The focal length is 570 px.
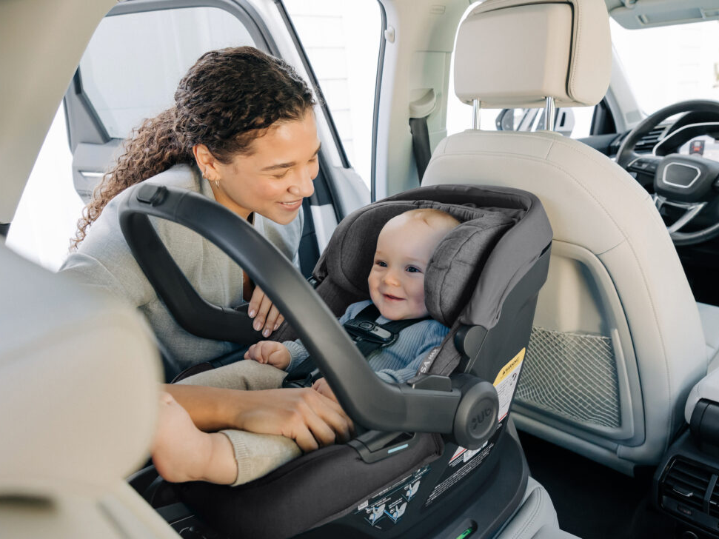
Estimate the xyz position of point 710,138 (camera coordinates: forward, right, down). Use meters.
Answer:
(2.25, 1.40, -0.52)

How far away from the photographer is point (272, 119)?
123cm

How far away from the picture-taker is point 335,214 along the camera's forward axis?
2.49 meters

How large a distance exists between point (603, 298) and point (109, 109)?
298 centimetres

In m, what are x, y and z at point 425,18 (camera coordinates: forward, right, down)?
(2.21, 0.26, -0.98)

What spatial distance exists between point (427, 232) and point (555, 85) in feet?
1.49

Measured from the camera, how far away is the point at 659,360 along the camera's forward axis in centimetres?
135

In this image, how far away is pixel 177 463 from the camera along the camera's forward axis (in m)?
0.82

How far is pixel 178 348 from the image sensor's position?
4.60 feet

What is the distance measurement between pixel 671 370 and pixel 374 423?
37.5 inches

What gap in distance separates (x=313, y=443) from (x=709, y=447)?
0.94 m

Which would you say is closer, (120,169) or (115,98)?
(120,169)

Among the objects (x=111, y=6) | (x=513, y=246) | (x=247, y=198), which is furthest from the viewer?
(x=247, y=198)

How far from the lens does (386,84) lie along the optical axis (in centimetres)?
232

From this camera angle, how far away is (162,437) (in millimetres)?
770

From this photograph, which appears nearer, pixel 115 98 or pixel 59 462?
pixel 59 462

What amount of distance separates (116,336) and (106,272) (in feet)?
3.26

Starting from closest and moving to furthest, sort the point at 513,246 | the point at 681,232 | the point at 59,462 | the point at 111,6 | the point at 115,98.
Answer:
the point at 59,462 → the point at 111,6 → the point at 513,246 → the point at 681,232 → the point at 115,98

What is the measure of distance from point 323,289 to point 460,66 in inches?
27.7

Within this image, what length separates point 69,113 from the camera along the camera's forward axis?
10.4 feet

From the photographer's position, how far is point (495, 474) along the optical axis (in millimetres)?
1342

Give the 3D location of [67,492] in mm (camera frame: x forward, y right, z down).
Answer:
(268, -138, 105)

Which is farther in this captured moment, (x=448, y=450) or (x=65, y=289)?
(x=448, y=450)
